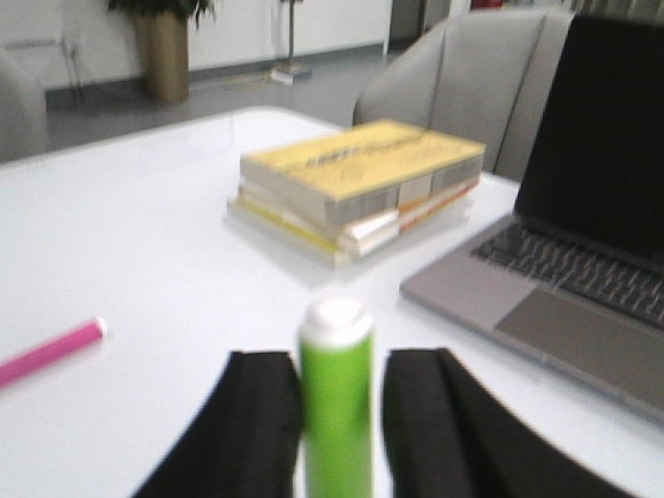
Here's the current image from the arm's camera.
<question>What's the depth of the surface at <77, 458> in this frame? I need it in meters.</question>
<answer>Looks like 0.313 meters.</answer>
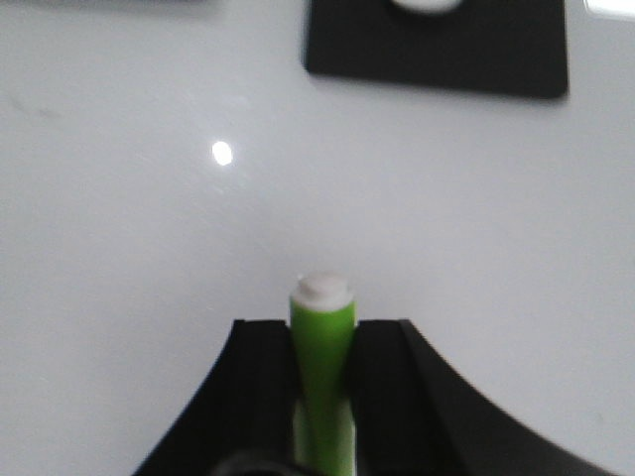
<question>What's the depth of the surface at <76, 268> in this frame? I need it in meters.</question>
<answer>Looks like 0.263 meters.</answer>
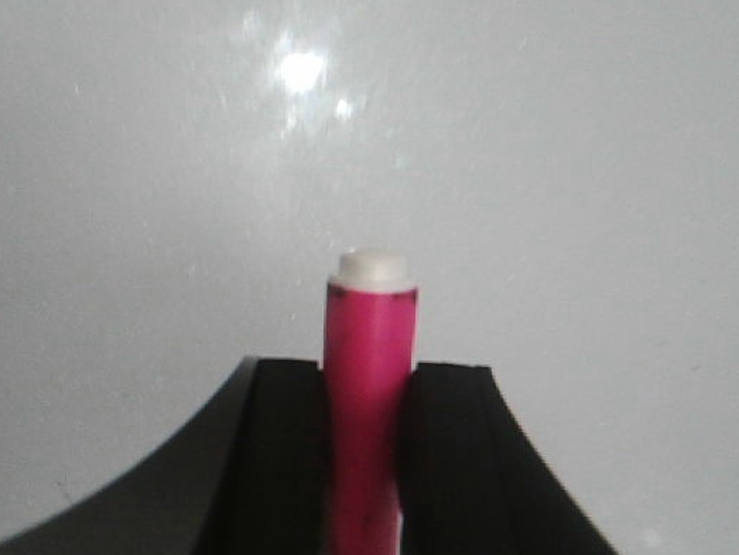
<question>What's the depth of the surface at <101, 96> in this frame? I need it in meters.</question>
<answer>Looks like 0.236 meters.</answer>
